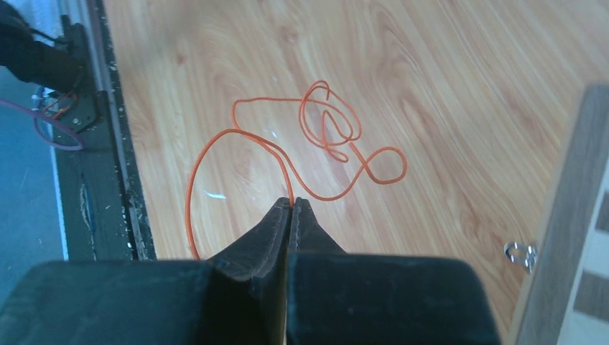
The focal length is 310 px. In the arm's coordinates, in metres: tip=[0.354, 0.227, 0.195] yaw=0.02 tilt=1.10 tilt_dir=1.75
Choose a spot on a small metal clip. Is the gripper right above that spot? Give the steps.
Small metal clip: at (520, 251)
Spot straight below the gripper: (352, 220)
Offset right in the picture ≈ 0.143 m
Offset up in the picture ≈ -0.030 m
Picture right, in the arm's axes = (cos(yaw), sin(yaw)) = (cos(0.02), sin(0.02)) = (1.000, 0.020)
Picture up, in the arm's axes = (-sin(yaw), cos(yaw)) = (-0.020, 1.000)
Move = offset right × picture right + offset up × picture up = 0.143 × (1.000, 0.020) + (-0.030) × (-0.020, 1.000) = (0.144, -0.027) m
Target = tip + move = (0.354, 0.227) + (0.144, -0.027) = (0.498, 0.200) m
Length of the move = √(0.144² + (-0.027)²) = 0.147 m
Lined up (within 0.02 m)? 0.147 ≥ 0.02, so no
